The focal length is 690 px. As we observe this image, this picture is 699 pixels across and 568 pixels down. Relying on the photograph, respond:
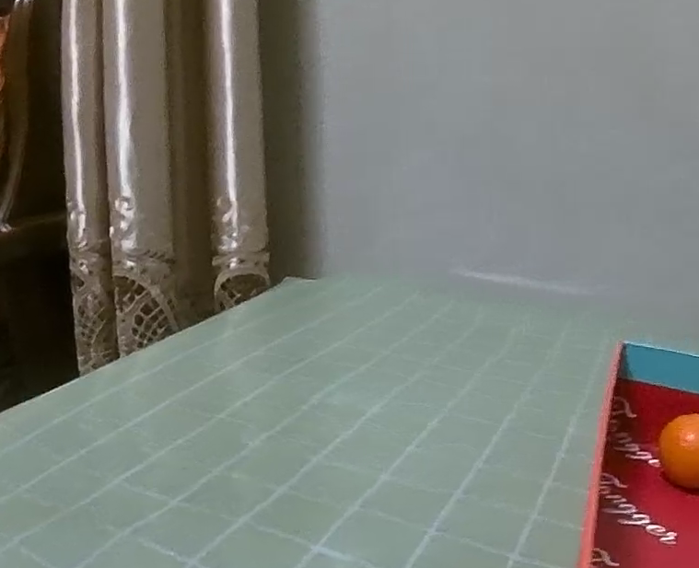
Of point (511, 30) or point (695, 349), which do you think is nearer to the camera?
point (695, 349)

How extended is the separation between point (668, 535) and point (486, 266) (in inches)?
16.59

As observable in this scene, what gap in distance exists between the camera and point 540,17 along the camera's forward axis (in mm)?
600

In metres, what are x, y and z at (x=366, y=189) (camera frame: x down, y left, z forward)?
(-0.100, -0.019, 0.718)

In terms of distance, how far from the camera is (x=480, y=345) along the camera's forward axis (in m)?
0.516

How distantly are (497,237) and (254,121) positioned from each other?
0.268 m

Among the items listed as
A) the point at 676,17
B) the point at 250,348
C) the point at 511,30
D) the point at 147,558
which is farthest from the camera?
the point at 511,30

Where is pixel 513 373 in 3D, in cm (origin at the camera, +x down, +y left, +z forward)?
(5.8, -11.2, 45.8)

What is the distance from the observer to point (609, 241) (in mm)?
609

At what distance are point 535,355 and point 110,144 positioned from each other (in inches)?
17.42

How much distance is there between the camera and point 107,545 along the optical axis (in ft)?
0.824

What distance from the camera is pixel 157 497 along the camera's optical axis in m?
0.291

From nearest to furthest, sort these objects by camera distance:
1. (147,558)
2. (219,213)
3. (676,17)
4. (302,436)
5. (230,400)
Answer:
(147,558) < (302,436) < (230,400) < (676,17) < (219,213)

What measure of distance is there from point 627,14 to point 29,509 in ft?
1.981

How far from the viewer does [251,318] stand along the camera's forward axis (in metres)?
0.562

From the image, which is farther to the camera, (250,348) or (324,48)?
(324,48)

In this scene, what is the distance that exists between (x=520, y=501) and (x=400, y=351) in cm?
20.7

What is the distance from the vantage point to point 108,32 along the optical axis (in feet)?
2.050

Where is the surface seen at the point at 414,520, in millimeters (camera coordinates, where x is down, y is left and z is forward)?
(100, -29, 281)

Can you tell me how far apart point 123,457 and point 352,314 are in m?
0.291

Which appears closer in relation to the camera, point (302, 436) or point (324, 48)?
point (302, 436)

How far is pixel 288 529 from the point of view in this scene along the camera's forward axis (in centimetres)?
27.1

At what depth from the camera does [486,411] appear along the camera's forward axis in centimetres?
39.7
